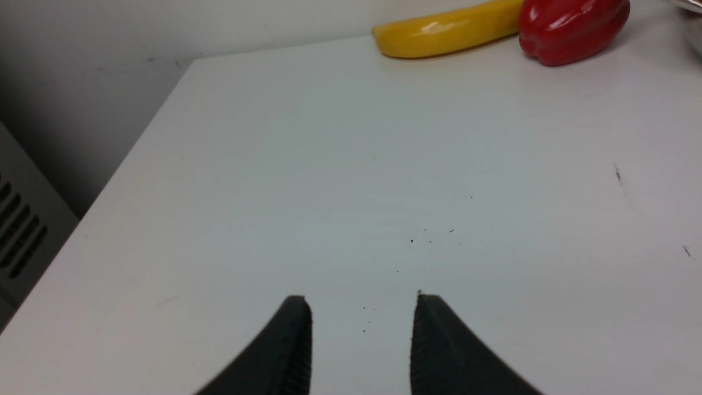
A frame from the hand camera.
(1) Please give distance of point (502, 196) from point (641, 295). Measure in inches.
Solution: Approximately 3.9 in.
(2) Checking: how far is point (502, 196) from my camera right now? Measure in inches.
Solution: Approximately 12.9 in.
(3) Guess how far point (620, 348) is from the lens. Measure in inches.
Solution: Approximately 9.5 in.
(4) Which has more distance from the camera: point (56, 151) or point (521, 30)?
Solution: Point (56, 151).
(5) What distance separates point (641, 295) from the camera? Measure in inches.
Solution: Approximately 10.2 in.
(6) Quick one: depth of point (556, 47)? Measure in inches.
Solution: Approximately 16.2 in.
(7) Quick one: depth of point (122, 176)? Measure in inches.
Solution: Approximately 16.8 in.
